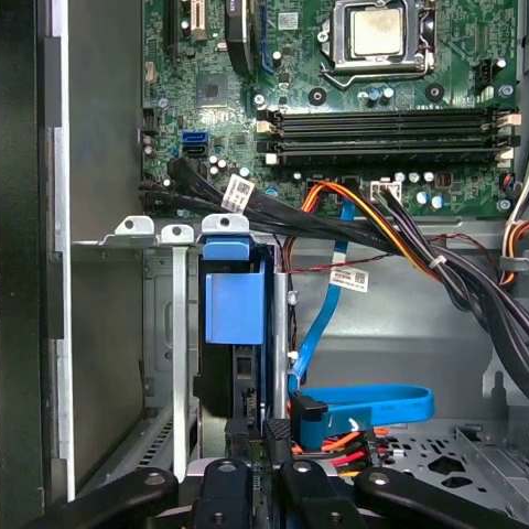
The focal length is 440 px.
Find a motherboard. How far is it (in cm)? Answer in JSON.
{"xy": [369, 96], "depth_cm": 28.4}
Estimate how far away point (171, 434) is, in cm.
26.3
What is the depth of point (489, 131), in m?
0.270
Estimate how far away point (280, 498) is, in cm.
11.0
